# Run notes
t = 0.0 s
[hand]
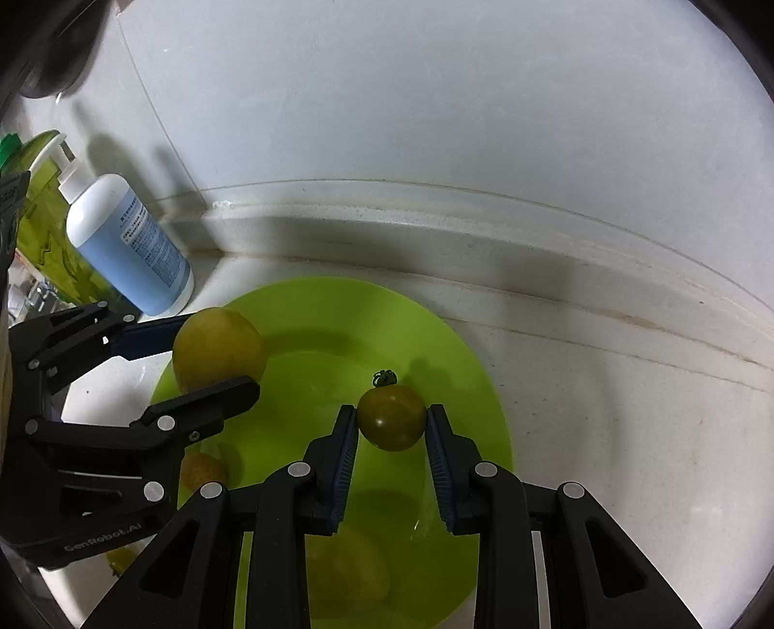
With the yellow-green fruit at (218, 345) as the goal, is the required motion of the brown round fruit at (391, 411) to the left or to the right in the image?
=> left
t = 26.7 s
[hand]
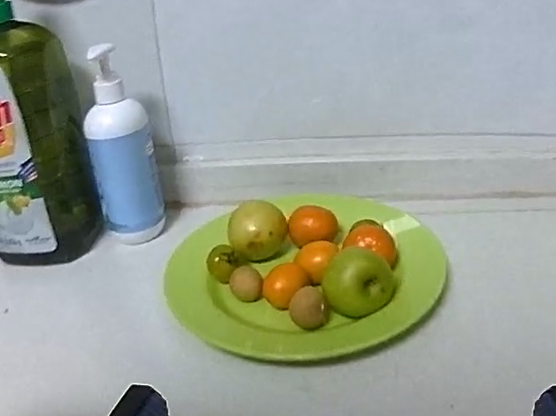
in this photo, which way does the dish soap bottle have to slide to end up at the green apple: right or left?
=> right
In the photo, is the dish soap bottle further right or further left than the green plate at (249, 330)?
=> left
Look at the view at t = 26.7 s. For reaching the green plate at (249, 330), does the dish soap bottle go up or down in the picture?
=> down
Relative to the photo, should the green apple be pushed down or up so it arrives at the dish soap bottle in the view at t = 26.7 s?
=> up
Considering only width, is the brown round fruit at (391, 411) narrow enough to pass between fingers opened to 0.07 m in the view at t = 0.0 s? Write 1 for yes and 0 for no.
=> 1
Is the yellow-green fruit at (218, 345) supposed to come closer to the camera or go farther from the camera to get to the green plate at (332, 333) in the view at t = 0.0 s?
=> farther
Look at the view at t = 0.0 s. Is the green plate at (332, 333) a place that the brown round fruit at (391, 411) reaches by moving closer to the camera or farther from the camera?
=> farther
